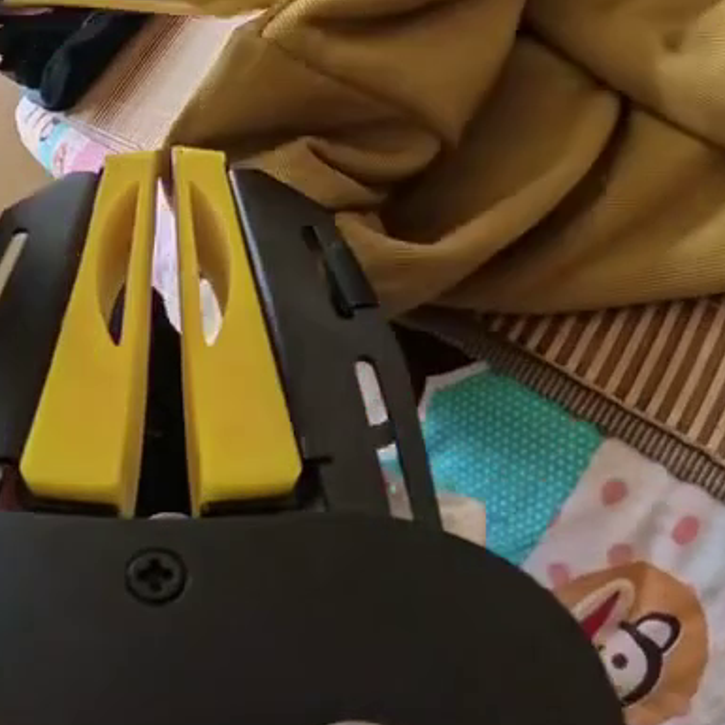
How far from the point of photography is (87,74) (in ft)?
2.031

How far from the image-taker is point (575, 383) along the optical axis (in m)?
0.207

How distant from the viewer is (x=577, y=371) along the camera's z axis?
208 millimetres

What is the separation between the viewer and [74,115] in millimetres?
626

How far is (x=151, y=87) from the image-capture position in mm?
516

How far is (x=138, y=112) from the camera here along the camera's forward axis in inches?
20.13

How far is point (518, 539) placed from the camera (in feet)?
0.681

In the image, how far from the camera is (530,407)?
21.4 centimetres
